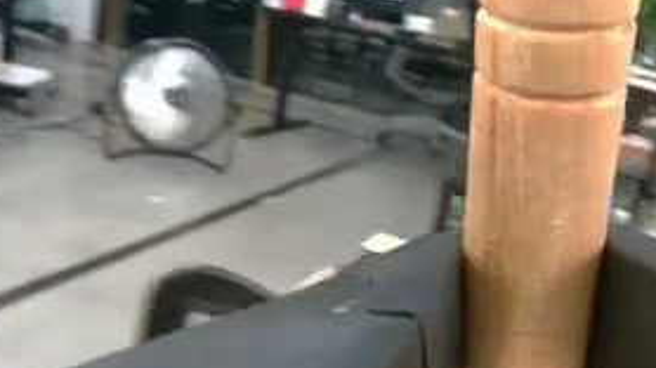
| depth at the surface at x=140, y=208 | 316 centimetres. |
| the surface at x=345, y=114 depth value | 488 centimetres. |
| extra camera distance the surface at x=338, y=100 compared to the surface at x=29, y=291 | 250 centimetres. |
